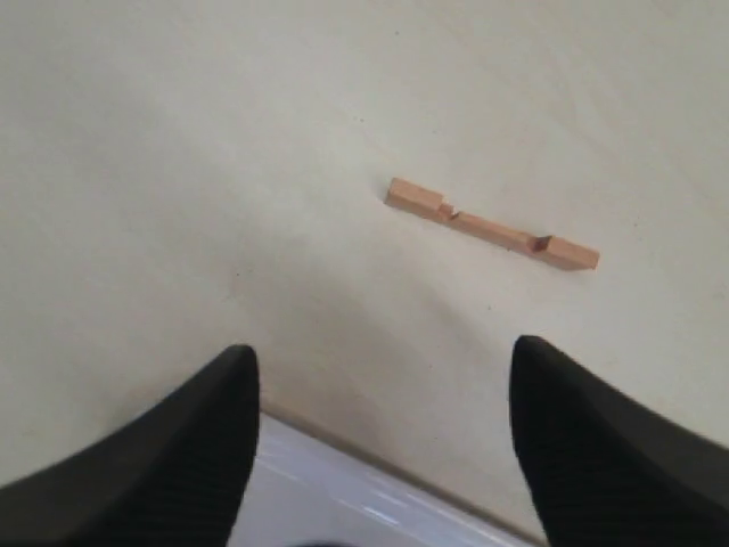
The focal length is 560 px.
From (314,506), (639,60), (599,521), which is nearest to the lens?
(599,521)

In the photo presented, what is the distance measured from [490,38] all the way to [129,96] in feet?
0.47

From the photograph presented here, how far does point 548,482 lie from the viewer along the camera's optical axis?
0.328 ft

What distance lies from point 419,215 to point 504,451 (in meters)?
0.09

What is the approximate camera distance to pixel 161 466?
0.07 m

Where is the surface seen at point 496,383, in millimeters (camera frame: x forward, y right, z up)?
(214, 50, -50)

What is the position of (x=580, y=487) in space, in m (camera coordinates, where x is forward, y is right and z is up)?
(0.087, 0.033, -0.036)

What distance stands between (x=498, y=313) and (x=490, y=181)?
5.1 centimetres

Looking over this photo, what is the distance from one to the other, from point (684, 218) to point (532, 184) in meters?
0.06

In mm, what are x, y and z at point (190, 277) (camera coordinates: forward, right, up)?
(211, -65, -10)

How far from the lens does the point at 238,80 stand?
8.61 inches

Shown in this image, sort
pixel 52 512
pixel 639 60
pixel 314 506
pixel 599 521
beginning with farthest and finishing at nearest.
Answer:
pixel 639 60, pixel 314 506, pixel 599 521, pixel 52 512

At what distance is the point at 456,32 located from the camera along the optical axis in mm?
225

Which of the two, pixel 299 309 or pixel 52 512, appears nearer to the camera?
pixel 52 512

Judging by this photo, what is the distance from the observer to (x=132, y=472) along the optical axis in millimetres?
69

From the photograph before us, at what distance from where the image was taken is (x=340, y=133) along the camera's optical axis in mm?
219

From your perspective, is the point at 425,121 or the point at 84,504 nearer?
the point at 84,504

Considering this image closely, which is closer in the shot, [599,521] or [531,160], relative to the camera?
[599,521]

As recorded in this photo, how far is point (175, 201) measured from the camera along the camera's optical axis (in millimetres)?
213

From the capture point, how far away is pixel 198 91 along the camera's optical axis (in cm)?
21.7

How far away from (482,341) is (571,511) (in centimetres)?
12.5

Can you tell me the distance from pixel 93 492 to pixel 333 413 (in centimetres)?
15.0

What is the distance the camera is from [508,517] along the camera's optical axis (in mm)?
209
